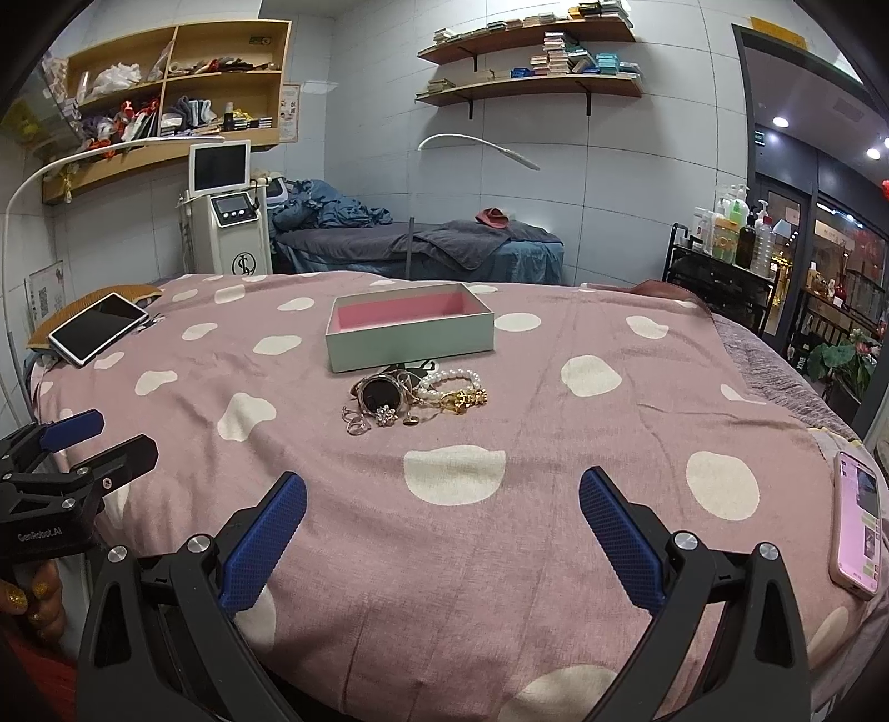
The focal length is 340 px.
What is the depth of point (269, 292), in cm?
65.8
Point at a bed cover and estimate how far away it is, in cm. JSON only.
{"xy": [443, 580], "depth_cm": 15.4}
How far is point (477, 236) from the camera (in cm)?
107.8
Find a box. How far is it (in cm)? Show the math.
Position in the image: (409, 327)
Edge pixels: (325, 336), (491, 312)
Size in pixels = √((491 - 325)² + (336 - 312)²) = 168 px
Physical size ≈ 19.3 cm
Distance = focal length · physical size / size in pixels = 340 · 19.3 / 168 = 39.1 cm
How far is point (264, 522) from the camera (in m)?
0.077
